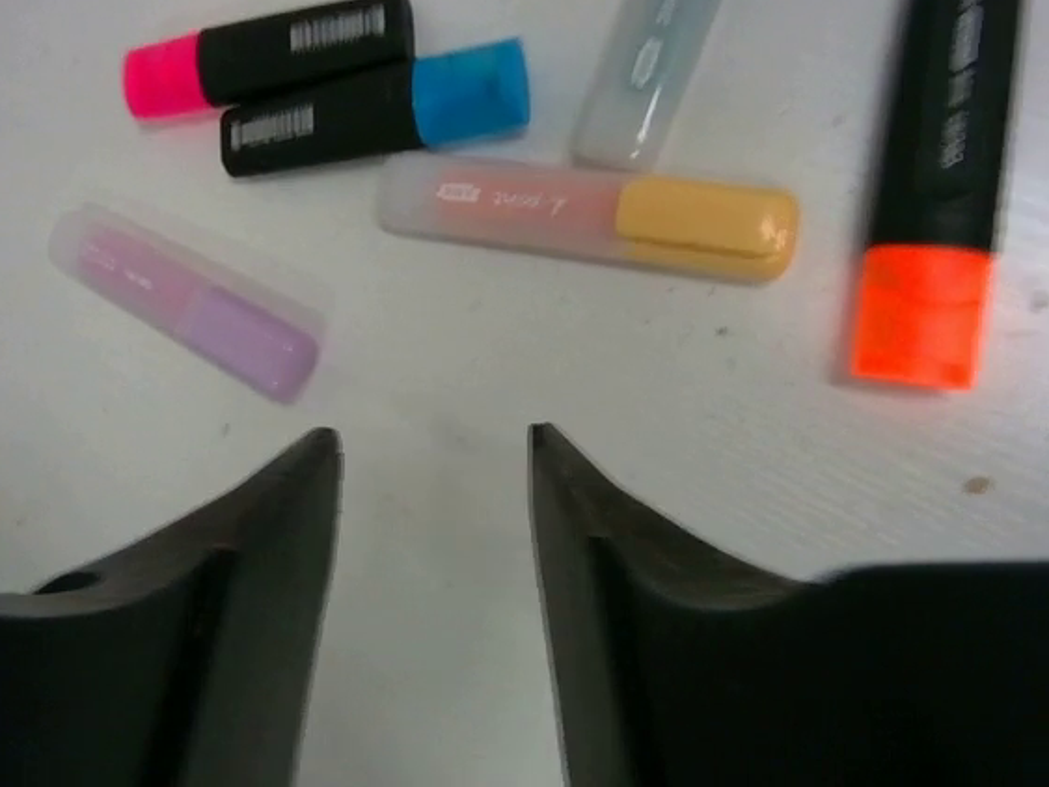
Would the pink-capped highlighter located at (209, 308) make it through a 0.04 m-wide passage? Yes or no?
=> Yes
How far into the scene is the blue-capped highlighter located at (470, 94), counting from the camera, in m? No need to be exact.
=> 0.21 m
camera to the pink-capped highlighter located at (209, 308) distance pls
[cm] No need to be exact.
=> 25 cm
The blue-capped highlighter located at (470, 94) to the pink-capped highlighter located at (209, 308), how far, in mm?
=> 115 mm
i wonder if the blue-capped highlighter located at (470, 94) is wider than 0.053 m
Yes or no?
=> No
